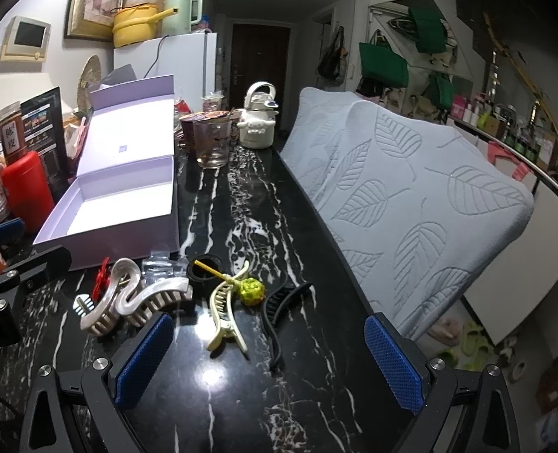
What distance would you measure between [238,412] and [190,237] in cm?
23.8

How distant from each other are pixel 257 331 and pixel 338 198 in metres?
0.365

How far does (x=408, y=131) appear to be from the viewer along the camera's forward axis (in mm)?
395

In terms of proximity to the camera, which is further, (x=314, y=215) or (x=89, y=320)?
(x=314, y=215)

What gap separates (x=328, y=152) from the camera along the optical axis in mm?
727

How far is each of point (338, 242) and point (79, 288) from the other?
466 millimetres

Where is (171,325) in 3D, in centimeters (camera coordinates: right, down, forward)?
(-5.5, 5.0, 10.2)

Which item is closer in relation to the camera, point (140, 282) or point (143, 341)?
point (143, 341)

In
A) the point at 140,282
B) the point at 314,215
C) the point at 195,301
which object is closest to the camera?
the point at 140,282

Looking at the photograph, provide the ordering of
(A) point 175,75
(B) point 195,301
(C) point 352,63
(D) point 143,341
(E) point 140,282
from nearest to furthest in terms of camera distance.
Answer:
(D) point 143,341, (E) point 140,282, (B) point 195,301, (A) point 175,75, (C) point 352,63

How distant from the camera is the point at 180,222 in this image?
33.8cm

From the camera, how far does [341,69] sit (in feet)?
5.691

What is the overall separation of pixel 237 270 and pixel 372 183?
31.9cm

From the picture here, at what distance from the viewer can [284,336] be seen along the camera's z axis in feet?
0.680

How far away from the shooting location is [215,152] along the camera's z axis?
1.602 feet

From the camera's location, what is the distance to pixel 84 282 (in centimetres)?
21.7

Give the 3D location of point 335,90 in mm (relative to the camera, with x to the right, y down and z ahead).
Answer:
(543, -1294, 1878)

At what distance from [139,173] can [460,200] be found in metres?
0.581

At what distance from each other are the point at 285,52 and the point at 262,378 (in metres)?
4.100

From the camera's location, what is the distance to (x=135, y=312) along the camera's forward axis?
0.171 metres

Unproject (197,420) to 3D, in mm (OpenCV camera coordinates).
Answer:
(-65, 155, 129)

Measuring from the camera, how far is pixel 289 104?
3.464 metres

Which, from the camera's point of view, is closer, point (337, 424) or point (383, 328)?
point (383, 328)
